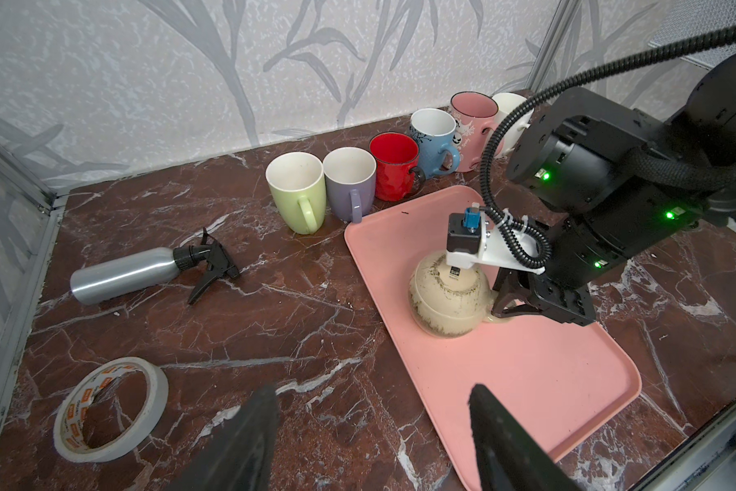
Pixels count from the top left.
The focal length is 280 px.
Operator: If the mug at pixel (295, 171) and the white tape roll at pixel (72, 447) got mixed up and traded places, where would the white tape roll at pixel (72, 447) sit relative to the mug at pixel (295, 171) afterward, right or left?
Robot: right
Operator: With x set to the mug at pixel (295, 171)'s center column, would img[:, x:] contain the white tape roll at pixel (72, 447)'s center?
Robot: no
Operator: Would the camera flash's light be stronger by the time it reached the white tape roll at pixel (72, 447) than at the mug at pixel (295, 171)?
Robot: yes
